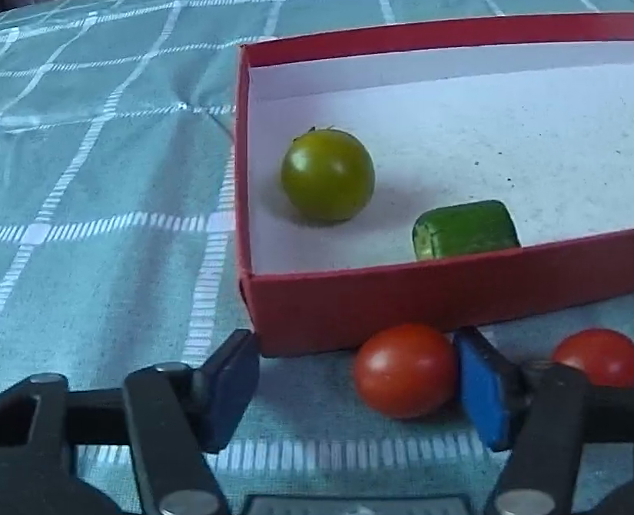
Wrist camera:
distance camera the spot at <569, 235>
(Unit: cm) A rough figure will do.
20 cm

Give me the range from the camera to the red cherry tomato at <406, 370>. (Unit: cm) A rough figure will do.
14 cm

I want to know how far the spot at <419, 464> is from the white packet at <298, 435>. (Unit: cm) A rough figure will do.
not in this picture

